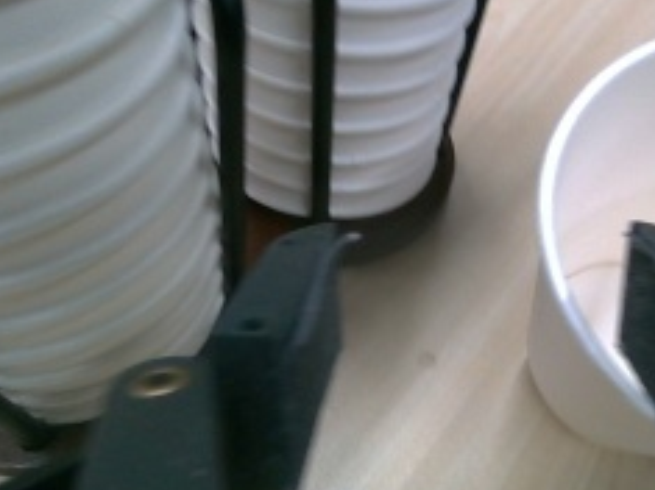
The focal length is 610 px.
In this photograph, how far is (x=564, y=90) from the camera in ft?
0.962

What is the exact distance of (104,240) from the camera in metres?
0.127

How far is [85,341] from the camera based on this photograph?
5.82 inches

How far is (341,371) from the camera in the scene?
0.202 m

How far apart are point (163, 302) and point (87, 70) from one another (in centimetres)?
7.0

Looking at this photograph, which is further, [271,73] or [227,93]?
[271,73]

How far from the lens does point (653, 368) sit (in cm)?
8.5

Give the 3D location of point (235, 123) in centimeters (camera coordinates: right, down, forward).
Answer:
(-2.0, -2.8, 14.2)

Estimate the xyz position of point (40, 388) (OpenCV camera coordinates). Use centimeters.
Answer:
(-6.7, 3.4, 15.7)

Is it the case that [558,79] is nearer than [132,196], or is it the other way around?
[132,196]

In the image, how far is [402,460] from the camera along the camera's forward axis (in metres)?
0.186

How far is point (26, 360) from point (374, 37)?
0.370 feet

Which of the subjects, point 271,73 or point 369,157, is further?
point 369,157

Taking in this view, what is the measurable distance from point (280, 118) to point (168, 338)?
0.227ft

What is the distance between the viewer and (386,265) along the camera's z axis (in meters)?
0.226

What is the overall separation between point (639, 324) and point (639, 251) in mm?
11

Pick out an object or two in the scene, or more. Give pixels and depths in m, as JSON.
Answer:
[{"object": "cup stacks", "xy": [12, 132], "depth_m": 0.098}]

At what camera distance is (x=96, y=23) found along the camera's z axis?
0.096 metres
